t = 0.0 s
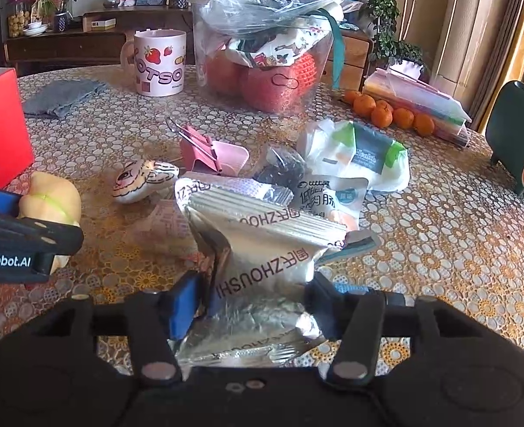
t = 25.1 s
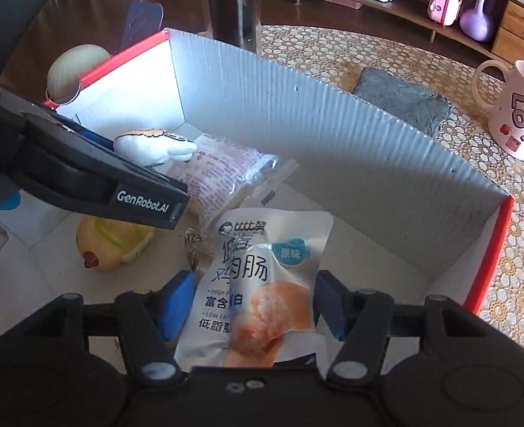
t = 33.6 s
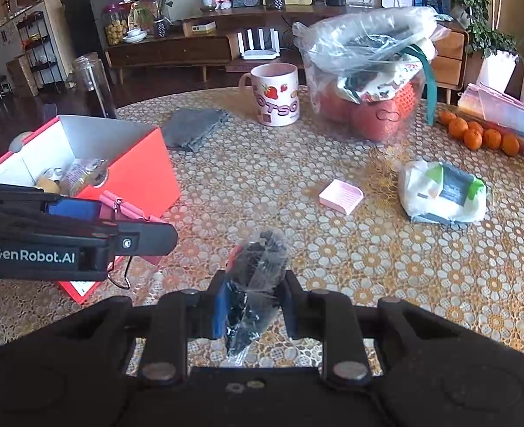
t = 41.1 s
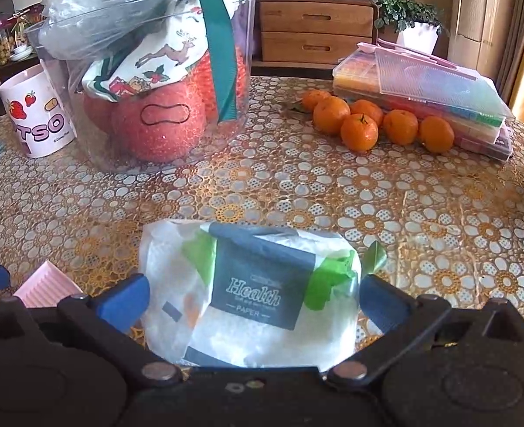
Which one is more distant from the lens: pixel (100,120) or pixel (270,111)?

Between pixel (100,120) and pixel (270,111), the one lying at greater depth is pixel (270,111).

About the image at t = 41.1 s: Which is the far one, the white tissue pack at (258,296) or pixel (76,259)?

From the camera's viewpoint, the farther of the white tissue pack at (258,296) and pixel (76,259) is pixel (76,259).

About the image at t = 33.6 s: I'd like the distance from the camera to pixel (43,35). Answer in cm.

The distance between the lens and pixel (43,35) is 220.3 cm.

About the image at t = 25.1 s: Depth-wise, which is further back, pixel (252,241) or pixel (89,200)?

Between pixel (89,200) and pixel (252,241), the one that lies farther from the camera is pixel (252,241).

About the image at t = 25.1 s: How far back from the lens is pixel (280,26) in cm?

The camera sees pixel (280,26) at a depth of 44.3 cm.

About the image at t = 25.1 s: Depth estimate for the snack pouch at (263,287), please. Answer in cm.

The estimated depth of the snack pouch at (263,287) from the camera is 13.5 cm.

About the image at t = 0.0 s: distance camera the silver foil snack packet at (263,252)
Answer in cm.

Relative to the camera, the silver foil snack packet at (263,252) sits at a depth of 12.8 cm.

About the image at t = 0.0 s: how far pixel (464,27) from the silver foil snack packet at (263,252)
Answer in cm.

In the real scene, pixel (464,27) and the silver foil snack packet at (263,252) are separated by 171.3 cm, point to point.

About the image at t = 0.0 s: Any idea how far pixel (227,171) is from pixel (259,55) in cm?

A straight line from pixel (227,171) to pixel (259,55) would be 17.9 cm long.

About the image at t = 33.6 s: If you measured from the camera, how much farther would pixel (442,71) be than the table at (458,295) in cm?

Seen from the camera, pixel (442,71) lies further off than the table at (458,295) by about 107.4 cm.

